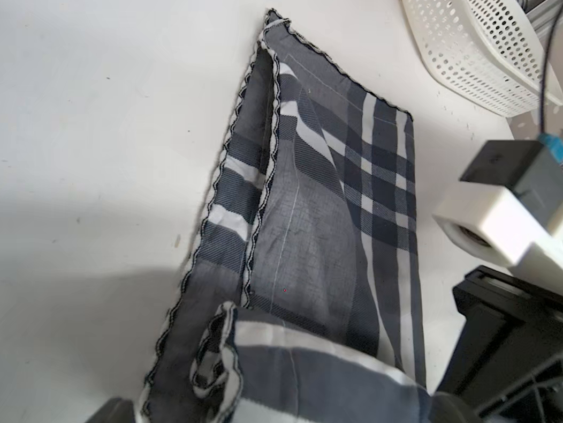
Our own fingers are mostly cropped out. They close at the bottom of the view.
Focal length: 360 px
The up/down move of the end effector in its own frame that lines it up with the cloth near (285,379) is 3.5 cm down.
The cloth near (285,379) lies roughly 5.2 cm from the fingertips.
